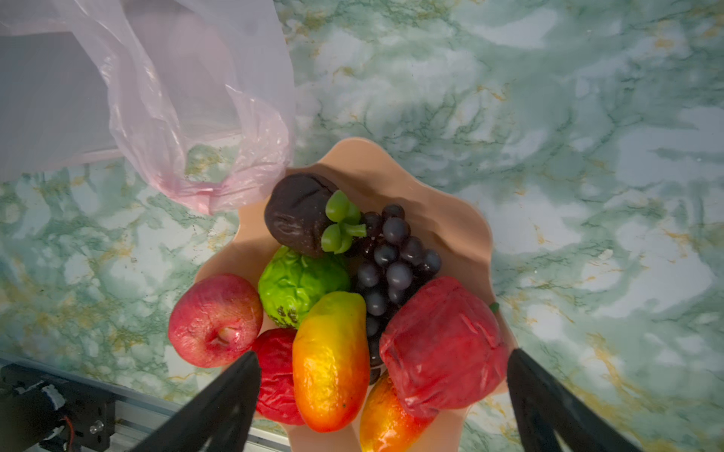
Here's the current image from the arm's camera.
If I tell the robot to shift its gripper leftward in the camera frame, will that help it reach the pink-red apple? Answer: Yes.
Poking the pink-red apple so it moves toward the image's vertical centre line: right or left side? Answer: Left.
